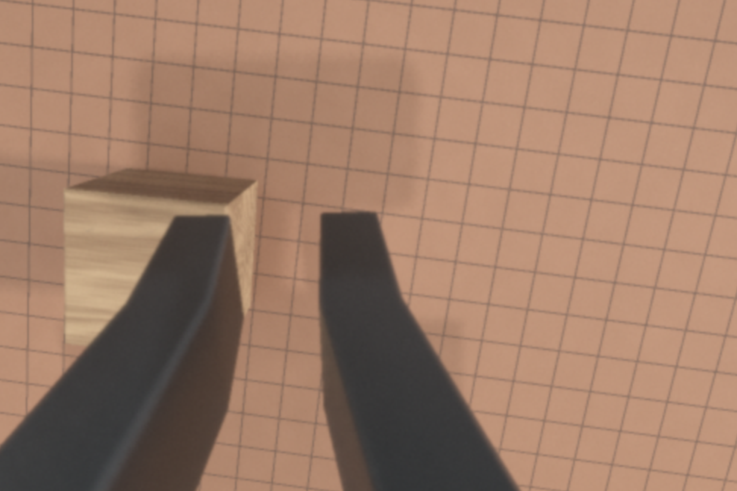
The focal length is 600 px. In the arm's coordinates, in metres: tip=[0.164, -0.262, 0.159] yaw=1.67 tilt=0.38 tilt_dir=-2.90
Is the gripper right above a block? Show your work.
Block: at (132, 229)
Spot straight below the gripper: (319, 188)
Offset right in the picture ≈ -0.043 m
Offset up in the picture ≈ -0.003 m
Picture right, in the arm's axes = (cos(yaw), sin(yaw)) = (cos(1.67), sin(1.67)) = (-0.099, 0.995)
Picture up, in the arm's axes = (-sin(yaw), cos(yaw)) = (-0.995, -0.099)
Move = offset right · picture right + offset up · picture up = -0.043 · (-0.099, 0.995) + (-0.003) · (-0.995, -0.099) = (0.007, -0.042) m
Goal = tip + move = (0.164, -0.262) + (0.007, -0.042) = (0.171, -0.304) m
Length of the move = √(0.007² + (-0.042)²) = 0.043 m
Lined up (within 0.02 m)? 0.043 ≥ 0.02, so no
